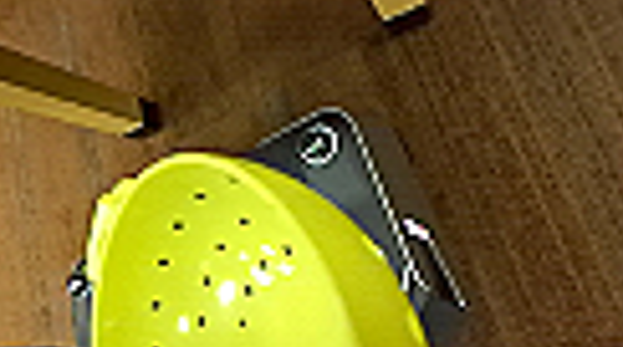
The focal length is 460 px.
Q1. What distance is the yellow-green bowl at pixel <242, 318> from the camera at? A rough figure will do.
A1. 8 inches

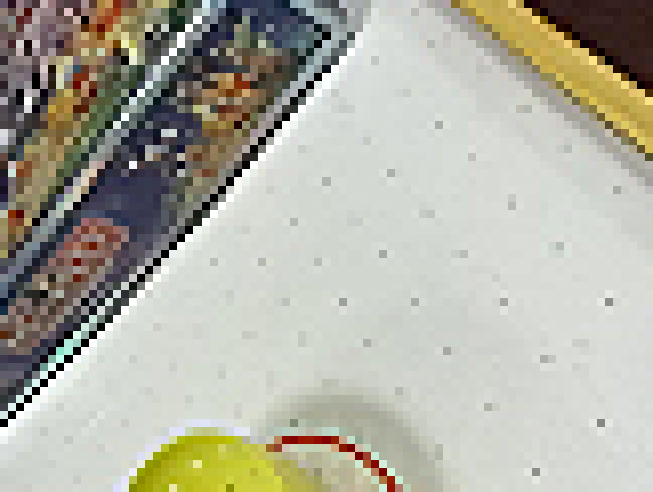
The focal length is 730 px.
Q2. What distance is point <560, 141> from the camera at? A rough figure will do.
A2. 10 inches

